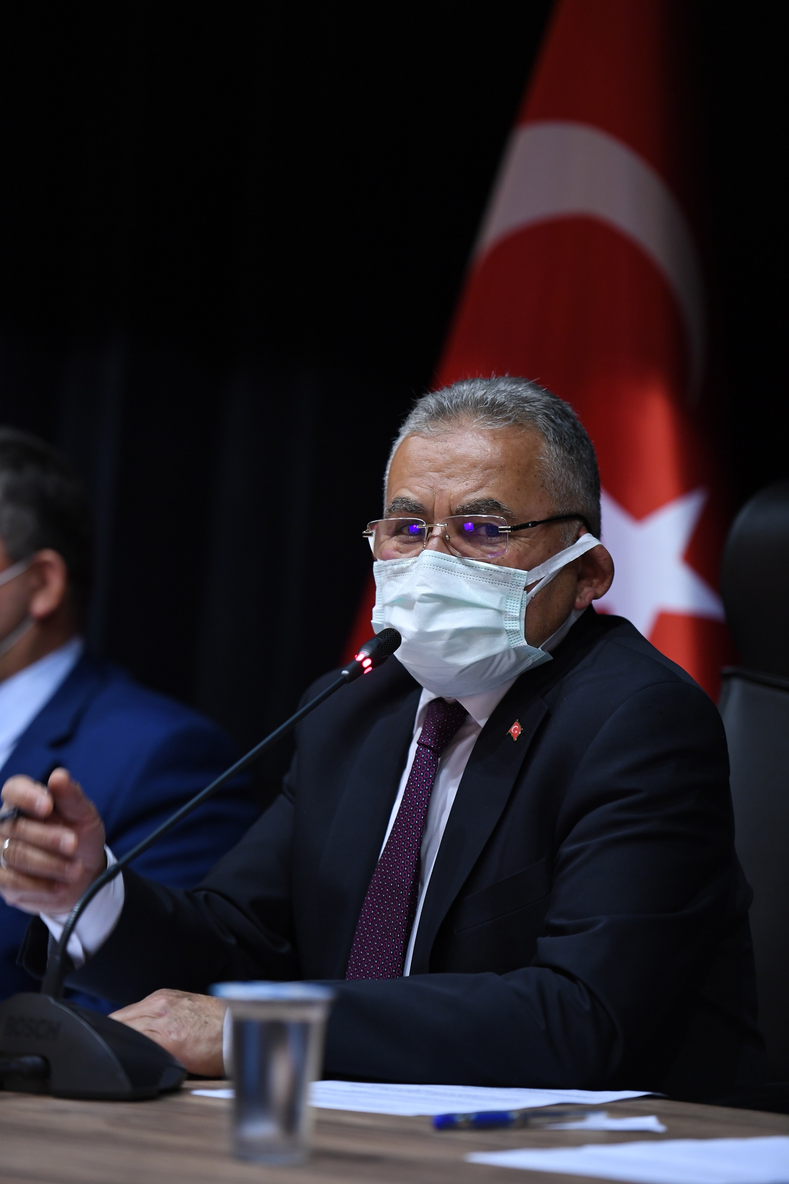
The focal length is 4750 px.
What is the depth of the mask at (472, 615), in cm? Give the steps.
Edges: (373, 568), (600, 543)
Actual span: about 17.6 cm
Span in pixels = sqrt((600 - 373)^2 + (568 - 543)^2) = 228 px
Distance from the camera = focal length * actual span / span in pixels = 4750 * 17.6 / 228 = 366.7 cm
